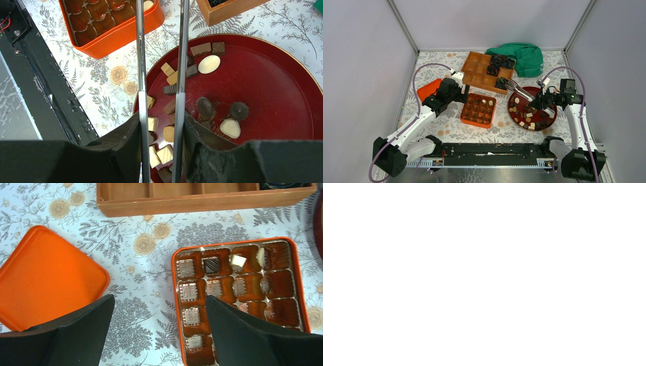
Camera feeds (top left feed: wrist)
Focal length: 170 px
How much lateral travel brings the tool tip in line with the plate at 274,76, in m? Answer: Right 0.19 m
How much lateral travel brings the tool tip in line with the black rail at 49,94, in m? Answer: Left 0.26 m
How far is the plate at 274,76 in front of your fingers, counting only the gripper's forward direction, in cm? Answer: Approx. 12 cm
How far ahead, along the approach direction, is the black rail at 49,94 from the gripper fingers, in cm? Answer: Approx. 16 cm
